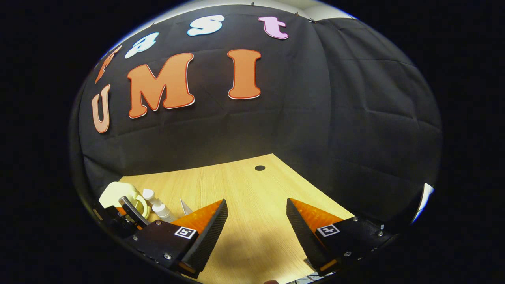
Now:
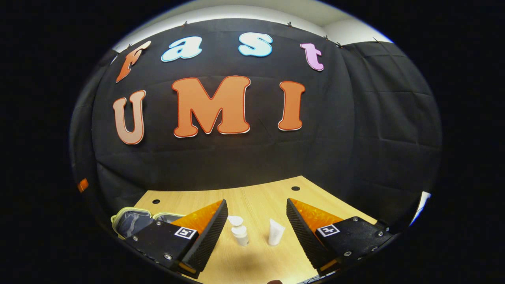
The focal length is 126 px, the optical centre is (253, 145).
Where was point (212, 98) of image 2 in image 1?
[157, 78]
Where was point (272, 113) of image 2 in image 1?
[221, 83]
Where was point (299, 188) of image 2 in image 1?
[264, 168]
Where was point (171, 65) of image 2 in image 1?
[131, 59]
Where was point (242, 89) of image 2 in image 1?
[184, 64]
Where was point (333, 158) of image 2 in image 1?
[308, 133]
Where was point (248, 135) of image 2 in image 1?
[195, 108]
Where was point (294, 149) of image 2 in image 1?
[254, 122]
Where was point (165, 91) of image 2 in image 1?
[124, 81]
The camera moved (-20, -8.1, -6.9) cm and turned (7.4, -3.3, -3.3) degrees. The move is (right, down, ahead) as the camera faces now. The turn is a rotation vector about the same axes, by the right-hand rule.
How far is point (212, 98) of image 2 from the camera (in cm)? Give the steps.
In image 1: (157, 78)
Lens distortion: too large to triangulate
Depth by eye ≈ 49.1 cm
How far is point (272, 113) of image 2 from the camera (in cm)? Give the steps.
In image 1: (221, 83)
Lens distortion: too large to triangulate
Depth by eye ≈ 60.9 cm
